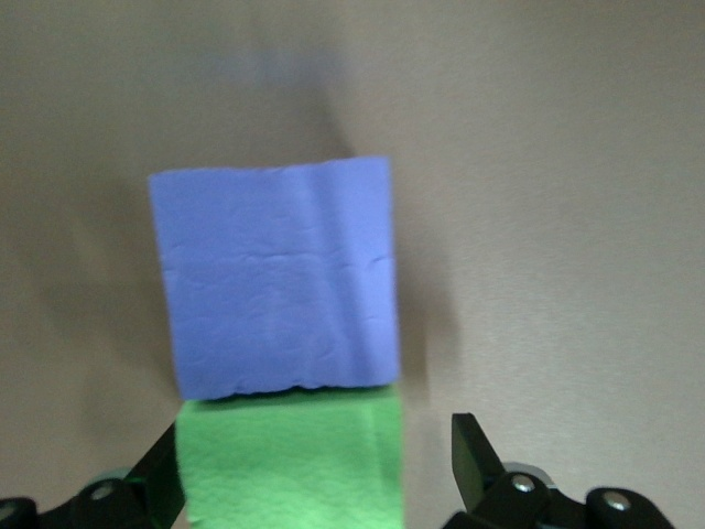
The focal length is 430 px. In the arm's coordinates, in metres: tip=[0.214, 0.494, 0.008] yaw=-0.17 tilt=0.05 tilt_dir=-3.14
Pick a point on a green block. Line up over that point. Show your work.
Green block: pixel (297, 457)
Where the gripper would land: (327, 421)
Error right in the picture ≈ -0.002 m
Error up in the picture ≈ 0.014 m (measured parallel to the ground, though from here the point appears below the landing spot)
Picture right, in the arm's axes = (cos(yaw), sin(yaw)) = (cos(-0.17), sin(-0.17)) = (0.986, -0.169)
Picture up, in the arm's axes = (-sin(yaw), cos(yaw)) = (0.169, 0.986)
Move = error right · picture right + error up · picture up = -0.002 · (0.986, -0.169) + 0.014 · (0.169, 0.986) = (0.000, 0.014) m
Goal = tip + move = (0.214, 0.494) + (0.000, 0.014) = (0.214, 0.508) m
Length of the move = √(0.000² + 0.014²) = 0.014 m
Lined up before moving (within 0.02 m)? 0.014 < 0.02, so yes
